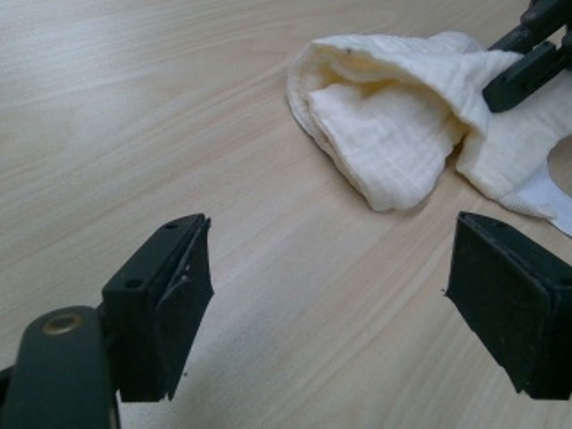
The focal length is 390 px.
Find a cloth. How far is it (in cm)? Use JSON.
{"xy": [388, 104], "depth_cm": 20.8}
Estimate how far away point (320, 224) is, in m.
0.186
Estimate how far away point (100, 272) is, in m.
0.150
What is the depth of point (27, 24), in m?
0.217
